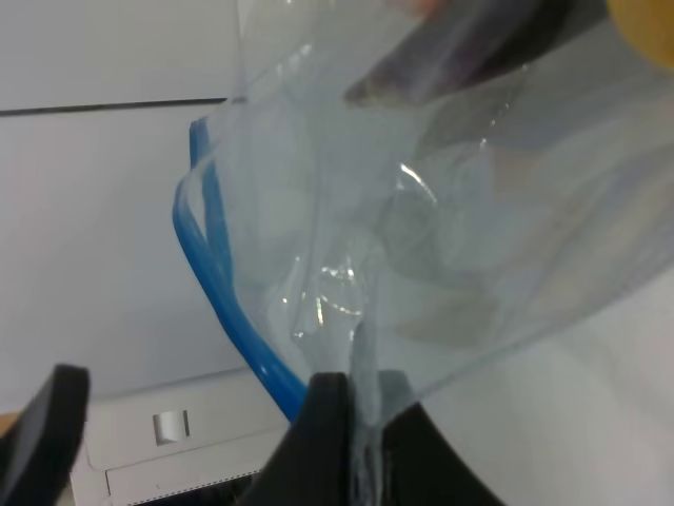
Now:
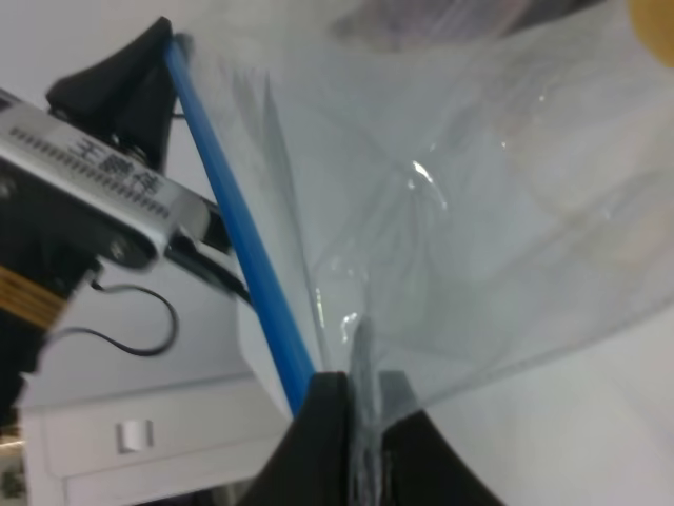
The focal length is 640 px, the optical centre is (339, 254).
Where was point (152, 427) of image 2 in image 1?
[187, 417]
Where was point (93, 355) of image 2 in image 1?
[126, 350]
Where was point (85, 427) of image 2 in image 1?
[122, 420]
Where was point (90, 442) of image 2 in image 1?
[127, 434]
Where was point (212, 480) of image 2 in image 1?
[249, 467]
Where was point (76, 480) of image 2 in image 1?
[116, 472]
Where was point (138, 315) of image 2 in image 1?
[168, 308]
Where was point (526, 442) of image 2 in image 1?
[583, 434]
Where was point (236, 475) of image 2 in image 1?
hidden
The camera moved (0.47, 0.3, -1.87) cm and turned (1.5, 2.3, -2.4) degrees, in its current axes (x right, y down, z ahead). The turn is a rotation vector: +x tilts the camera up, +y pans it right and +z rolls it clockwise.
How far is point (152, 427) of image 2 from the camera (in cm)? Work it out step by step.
In image 1: (187, 417)
Lens distortion: small
With the camera's turn undone = (187, 417) rotated by (-1.5, -2.3, 2.4) degrees = (151, 430)
Parallax in y = 430 - 427 = 3 px, too small to triangulate
Depth by eye: about 139.5 cm
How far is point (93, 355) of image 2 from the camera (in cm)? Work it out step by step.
In image 1: (126, 350)
Lens distortion: small
With the camera's turn undone = (126, 350) rotated by (-1.5, -2.3, 2.4) degrees = (92, 359)
Parallax in y = 359 - 355 = 4 px, too small to triangulate
Depth by eye: about 90.8 cm
